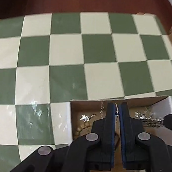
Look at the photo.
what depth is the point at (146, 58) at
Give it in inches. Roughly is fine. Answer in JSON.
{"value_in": 14}

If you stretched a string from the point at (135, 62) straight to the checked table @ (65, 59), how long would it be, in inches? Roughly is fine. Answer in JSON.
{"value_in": 6}

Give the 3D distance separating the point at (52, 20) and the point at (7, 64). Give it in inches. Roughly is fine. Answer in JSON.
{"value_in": 6}

